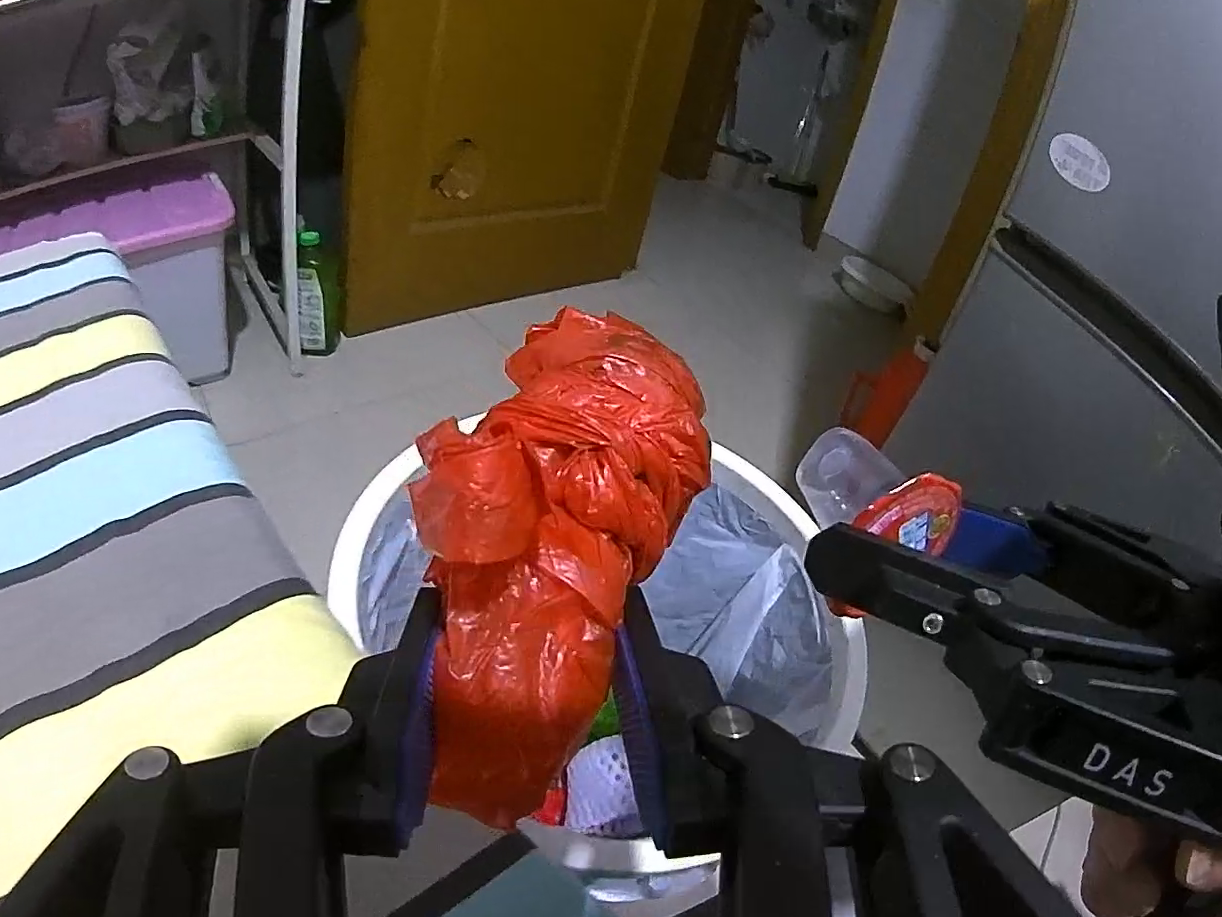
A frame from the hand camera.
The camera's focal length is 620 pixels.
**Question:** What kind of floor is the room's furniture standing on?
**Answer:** A pale tiled floor

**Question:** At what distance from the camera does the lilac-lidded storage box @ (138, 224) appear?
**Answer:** ~0.775 metres

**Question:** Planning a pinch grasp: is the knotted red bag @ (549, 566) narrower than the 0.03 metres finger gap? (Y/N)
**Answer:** N

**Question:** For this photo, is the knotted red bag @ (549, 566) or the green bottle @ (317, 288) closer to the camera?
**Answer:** the knotted red bag

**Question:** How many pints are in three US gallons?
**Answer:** There are 24 US pints in three US gallons.

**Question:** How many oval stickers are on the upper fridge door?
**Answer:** There is one oval sticker on the upper fridge door.

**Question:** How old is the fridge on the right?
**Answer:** Can't tell from the photo

